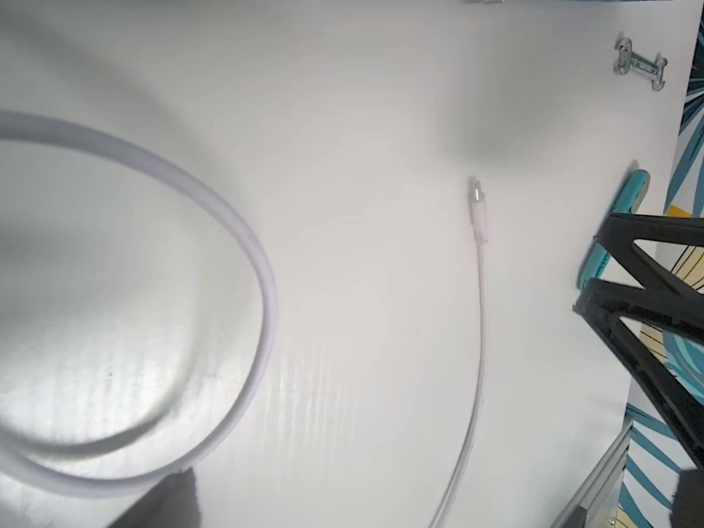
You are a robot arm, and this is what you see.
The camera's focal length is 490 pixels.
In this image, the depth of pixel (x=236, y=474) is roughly 17.9 centimetres.
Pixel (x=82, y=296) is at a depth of 13.1 centimetres.
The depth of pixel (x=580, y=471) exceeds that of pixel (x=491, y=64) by 28.9 centimetres.
